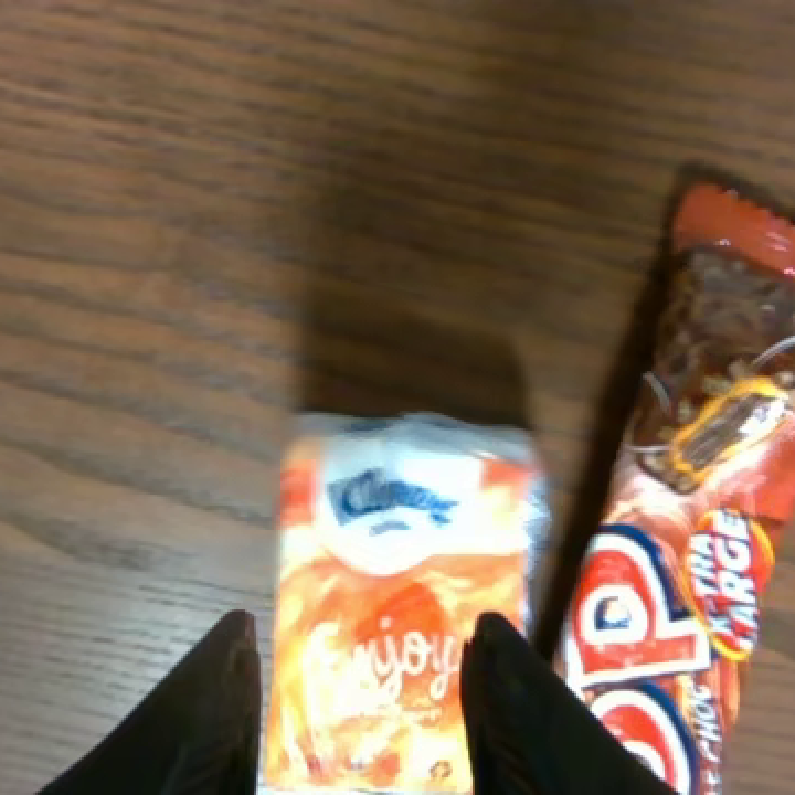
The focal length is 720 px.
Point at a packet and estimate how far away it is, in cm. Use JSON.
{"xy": [411, 520], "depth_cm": 13.7}
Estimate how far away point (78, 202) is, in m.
0.17
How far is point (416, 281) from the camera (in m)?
0.17
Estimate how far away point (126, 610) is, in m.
0.17
